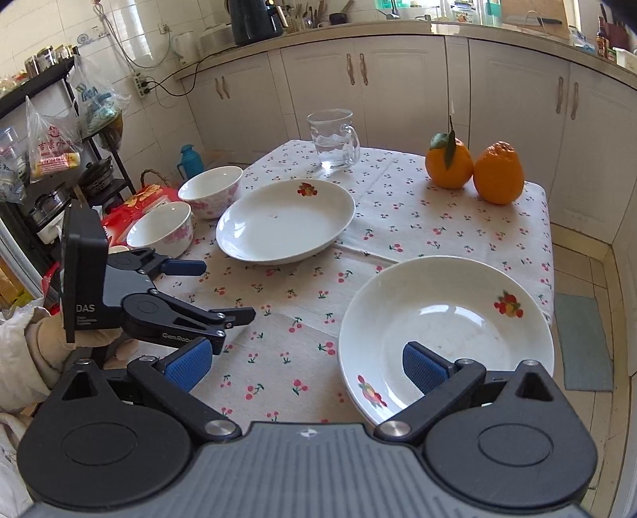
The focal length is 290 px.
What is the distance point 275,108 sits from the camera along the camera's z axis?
4.506ft

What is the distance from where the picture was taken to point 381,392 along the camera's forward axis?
21.5cm

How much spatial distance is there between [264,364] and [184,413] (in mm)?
211

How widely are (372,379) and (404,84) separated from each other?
114.7cm

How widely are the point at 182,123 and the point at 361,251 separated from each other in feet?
6.201

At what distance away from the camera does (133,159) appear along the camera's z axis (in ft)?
4.924

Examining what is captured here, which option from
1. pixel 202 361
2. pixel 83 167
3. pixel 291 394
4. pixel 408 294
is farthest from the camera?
pixel 83 167

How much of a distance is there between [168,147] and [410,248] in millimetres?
1867

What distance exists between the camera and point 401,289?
0.272 meters

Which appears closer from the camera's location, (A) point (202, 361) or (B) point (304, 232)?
(A) point (202, 361)

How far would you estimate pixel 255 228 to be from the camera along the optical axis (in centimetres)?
41.8

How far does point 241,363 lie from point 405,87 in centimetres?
115.8

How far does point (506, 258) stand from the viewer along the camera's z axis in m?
0.298

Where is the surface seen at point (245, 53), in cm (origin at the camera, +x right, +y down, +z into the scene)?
(-31.5, -110.0, 116.5)

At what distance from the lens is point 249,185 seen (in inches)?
20.71

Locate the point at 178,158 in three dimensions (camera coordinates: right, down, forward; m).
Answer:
(-0.874, -0.778, 1.764)

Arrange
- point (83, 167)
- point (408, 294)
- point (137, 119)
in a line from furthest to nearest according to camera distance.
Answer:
point (137, 119) > point (83, 167) > point (408, 294)

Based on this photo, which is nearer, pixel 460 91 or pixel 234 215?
pixel 234 215

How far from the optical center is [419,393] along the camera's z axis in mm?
212

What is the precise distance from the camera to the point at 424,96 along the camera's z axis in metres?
0.942

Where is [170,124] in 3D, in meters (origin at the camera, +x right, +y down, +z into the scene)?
(-0.900, -0.977, 1.619)

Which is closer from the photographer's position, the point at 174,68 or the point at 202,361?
the point at 202,361

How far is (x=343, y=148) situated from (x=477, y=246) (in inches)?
11.08
